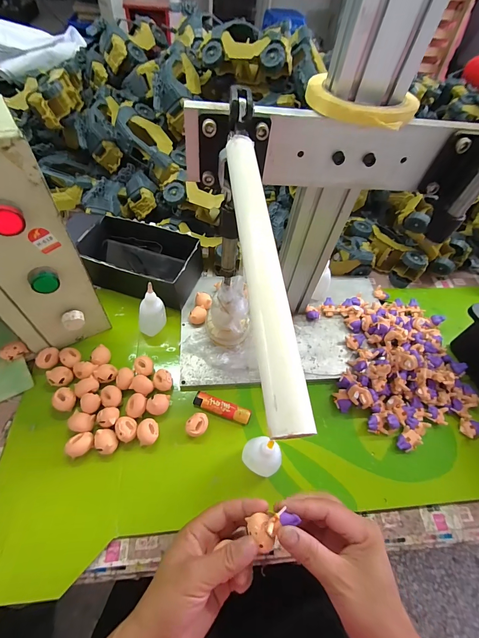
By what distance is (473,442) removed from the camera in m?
0.412

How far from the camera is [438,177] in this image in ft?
0.945

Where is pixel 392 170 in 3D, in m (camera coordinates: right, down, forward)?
(0.147, -0.143, 0.282)

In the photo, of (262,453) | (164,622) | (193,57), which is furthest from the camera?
(193,57)

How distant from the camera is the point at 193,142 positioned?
0.798 ft

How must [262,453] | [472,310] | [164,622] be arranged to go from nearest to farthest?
[164,622] → [262,453] → [472,310]

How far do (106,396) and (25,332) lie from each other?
0.438 ft

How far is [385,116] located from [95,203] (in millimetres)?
475

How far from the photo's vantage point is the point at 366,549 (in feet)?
0.817

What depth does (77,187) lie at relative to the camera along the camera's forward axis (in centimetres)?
55.7

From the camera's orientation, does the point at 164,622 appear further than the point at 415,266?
No

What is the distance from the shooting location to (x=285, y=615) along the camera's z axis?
13.44 inches

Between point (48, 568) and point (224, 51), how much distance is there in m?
0.768

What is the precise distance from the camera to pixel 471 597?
83.8 centimetres

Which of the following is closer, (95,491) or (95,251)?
(95,491)

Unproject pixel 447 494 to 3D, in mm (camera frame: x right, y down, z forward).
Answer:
(269, 227, 379)

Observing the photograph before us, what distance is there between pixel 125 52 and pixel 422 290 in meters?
0.741

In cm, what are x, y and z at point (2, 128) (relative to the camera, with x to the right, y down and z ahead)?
(-18.8, -15.1, 23.2)

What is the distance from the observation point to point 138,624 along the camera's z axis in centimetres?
23.2

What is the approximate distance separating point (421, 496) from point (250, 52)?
2.379ft

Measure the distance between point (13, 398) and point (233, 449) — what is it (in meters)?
0.302

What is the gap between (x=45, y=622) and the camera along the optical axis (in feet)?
2.475

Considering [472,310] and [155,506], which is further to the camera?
[472,310]
